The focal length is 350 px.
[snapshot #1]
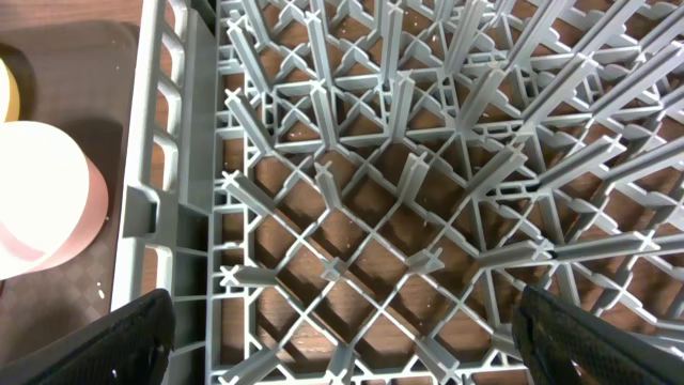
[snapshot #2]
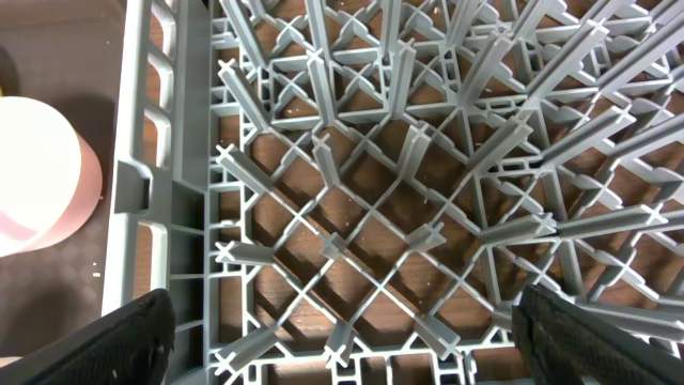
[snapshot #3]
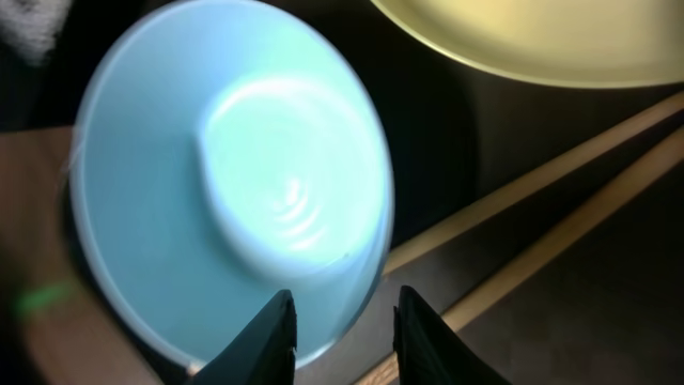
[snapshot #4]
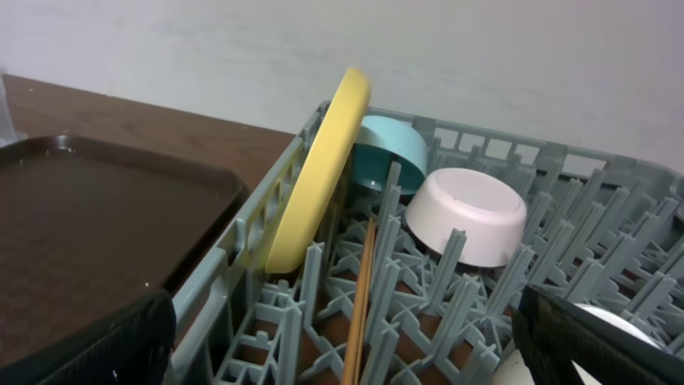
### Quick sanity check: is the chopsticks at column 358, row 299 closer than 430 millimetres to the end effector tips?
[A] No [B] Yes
[B] Yes

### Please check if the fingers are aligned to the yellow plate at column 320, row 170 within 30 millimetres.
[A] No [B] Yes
[B] Yes

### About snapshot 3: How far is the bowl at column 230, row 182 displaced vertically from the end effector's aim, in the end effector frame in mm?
9 millimetres up

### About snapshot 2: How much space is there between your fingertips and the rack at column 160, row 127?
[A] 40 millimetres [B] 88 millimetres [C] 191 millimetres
[C] 191 millimetres

